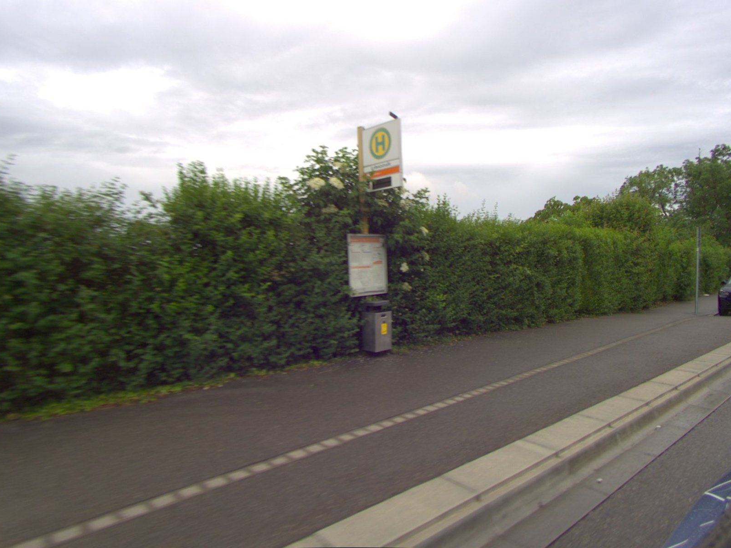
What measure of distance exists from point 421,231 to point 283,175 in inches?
93.9

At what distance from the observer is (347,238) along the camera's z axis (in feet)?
21.8

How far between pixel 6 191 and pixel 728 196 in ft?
194

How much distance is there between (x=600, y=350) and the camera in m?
7.50

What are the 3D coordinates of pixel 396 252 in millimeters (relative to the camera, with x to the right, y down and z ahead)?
(495, -334, 7285)

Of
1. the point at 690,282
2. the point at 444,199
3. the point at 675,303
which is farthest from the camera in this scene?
the point at 690,282

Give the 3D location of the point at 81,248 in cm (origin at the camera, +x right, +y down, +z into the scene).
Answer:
(-265, -23, 417)

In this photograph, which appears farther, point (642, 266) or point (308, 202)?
point (642, 266)

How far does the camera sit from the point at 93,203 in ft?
13.7

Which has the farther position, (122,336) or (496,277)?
(496,277)

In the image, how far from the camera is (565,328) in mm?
10102

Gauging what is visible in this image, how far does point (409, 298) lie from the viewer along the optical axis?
24.6ft

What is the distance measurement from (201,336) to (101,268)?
1.22 m

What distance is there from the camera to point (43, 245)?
3928 millimetres

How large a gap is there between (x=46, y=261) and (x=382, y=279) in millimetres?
4403

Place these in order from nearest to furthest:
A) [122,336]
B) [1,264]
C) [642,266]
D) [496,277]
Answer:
[1,264]
[122,336]
[496,277]
[642,266]

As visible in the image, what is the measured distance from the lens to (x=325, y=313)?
246 inches

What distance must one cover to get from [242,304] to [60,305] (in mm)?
1927

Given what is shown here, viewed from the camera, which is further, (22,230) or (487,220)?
(487,220)

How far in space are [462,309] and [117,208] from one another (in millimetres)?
5821

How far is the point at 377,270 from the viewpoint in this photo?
700 centimetres

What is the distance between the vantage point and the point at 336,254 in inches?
247

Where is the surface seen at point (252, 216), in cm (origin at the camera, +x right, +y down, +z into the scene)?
(-135, -67, 538)
